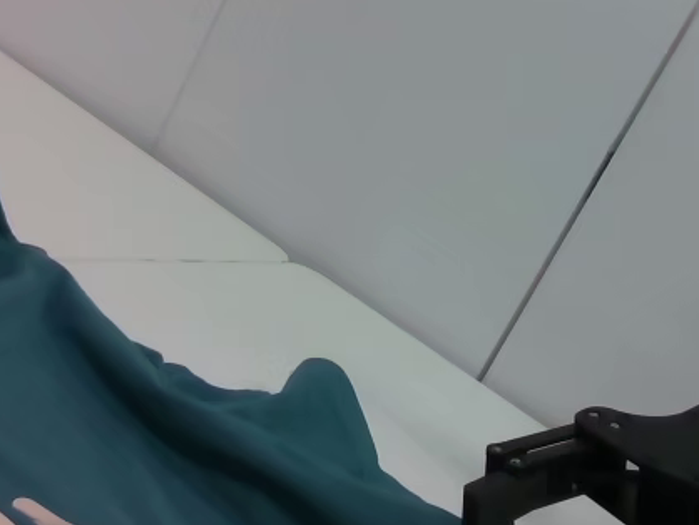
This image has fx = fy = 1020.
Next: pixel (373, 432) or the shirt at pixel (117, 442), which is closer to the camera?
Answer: I'd say the shirt at pixel (117, 442).
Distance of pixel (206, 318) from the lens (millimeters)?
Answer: Close to 645 mm.
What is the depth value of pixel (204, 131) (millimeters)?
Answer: Roughly 953 mm from the viewpoint.
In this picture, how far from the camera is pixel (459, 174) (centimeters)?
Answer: 84.4 cm.
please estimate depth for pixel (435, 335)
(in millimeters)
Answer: The camera is 852 mm from pixel (435, 335).
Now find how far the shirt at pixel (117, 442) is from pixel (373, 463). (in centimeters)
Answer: I get 13.7 cm.
